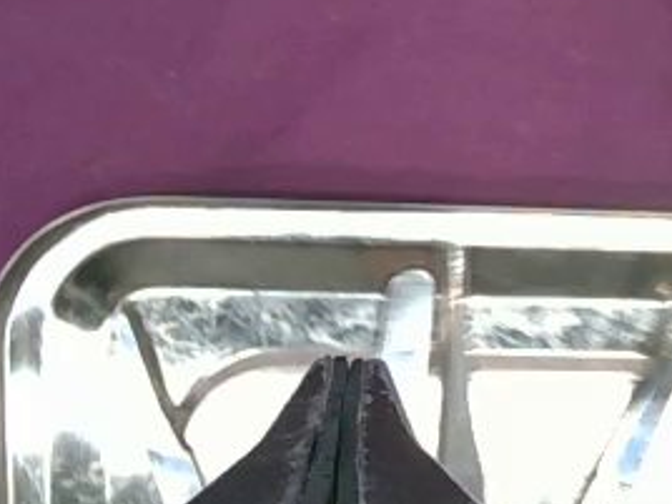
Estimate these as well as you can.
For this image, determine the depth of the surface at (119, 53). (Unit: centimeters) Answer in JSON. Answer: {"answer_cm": 20.4}
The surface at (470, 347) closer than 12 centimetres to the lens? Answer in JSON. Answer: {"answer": false}
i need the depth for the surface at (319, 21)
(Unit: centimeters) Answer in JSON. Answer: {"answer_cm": 20.2}
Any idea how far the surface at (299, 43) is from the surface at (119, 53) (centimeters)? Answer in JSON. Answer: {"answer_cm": 3.7}
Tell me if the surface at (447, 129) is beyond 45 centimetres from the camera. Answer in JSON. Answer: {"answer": false}
